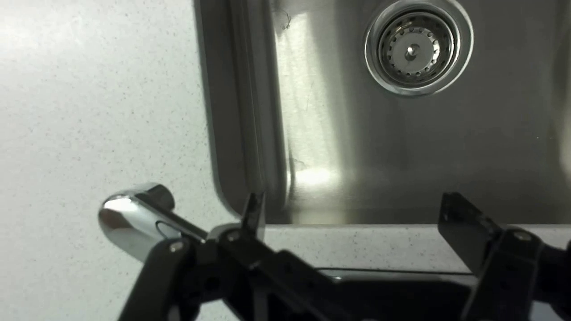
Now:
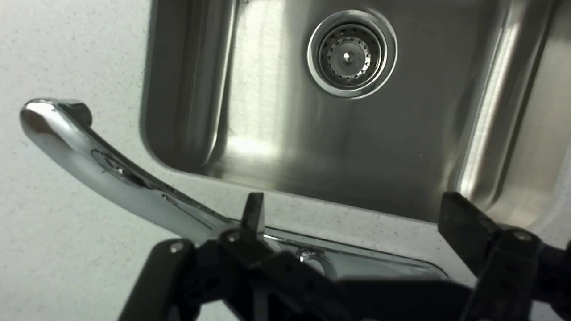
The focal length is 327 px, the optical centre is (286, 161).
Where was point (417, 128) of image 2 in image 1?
[521, 107]
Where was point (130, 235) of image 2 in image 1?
hidden
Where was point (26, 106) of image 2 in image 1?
[104, 205]
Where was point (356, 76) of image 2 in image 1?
[426, 68]
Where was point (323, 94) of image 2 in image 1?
[394, 99]
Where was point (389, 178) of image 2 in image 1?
[501, 174]
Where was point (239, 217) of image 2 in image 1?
[345, 264]
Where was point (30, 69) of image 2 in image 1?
[98, 154]
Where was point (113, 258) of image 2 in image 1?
out of view
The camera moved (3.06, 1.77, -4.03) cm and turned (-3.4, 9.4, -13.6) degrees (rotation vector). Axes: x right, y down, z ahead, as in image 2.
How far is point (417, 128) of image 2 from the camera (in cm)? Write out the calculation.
Same point in image 1: (521, 107)
Lens distortion: small
Corrected for the turn = (521, 107) rotated by (3.4, -9.4, 13.6) degrees = (457, 139)
Disparity in x = 457 - 417 = 40 px
Pixels from centre = 457 - 286 = 171 px
Depth = (focal length × move right - pixels from centre × move ahead) / disparity = (327 × 3.06 - 171 × (-4.03)) / 40 = (1000.62 - (-689.13)) / 40 = 1689.75 / 40 = 42.2 cm
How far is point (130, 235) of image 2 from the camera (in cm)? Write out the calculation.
Same point in image 1: hidden, so can't triangulate
Depth by eye ≈ 33.0 cm
